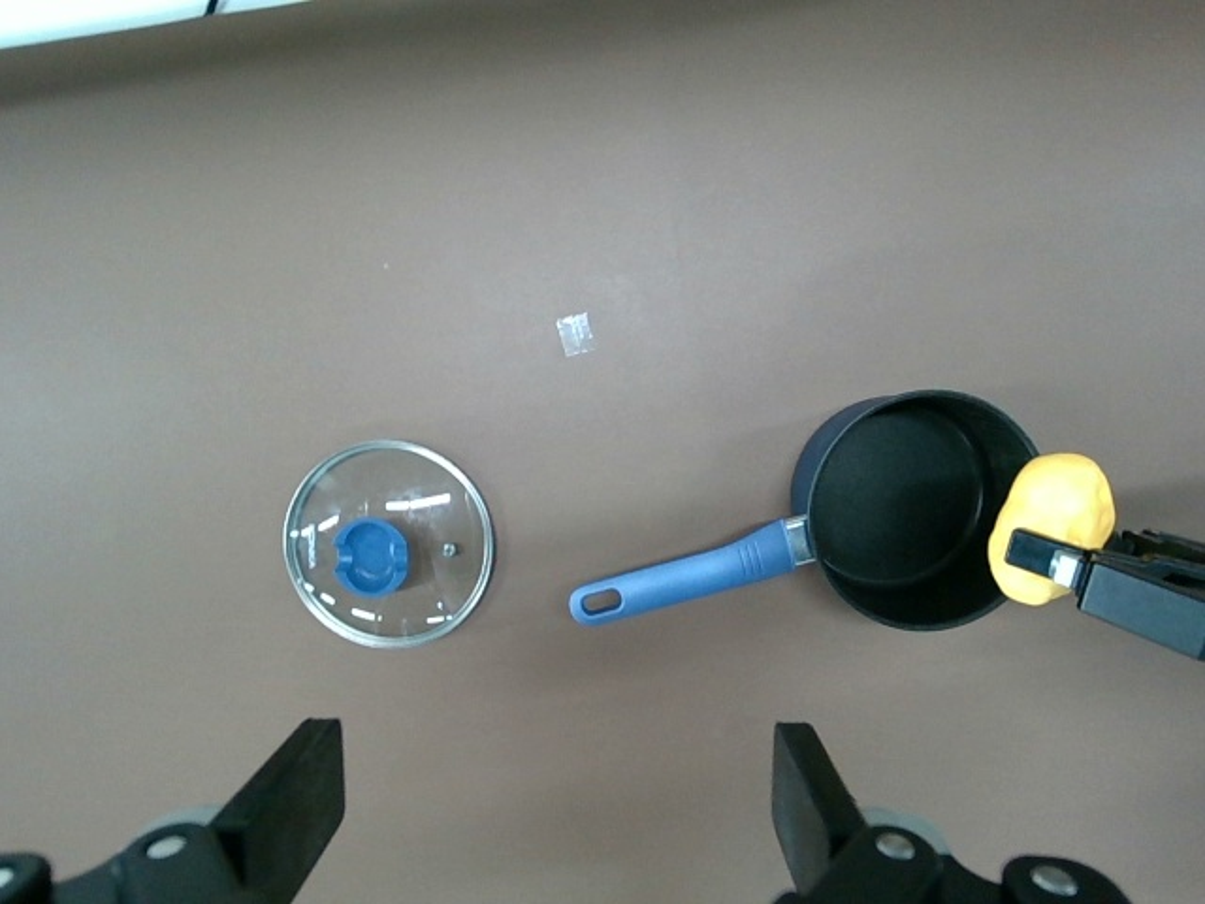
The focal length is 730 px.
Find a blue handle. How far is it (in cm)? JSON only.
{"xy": [759, 556], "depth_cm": 50.6}
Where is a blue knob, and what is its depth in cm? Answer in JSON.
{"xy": [373, 554], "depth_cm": 55.1}
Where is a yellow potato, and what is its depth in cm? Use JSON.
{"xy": [1060, 498], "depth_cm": 39.9}
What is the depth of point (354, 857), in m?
0.62
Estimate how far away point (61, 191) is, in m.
0.58
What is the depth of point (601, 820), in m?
0.62
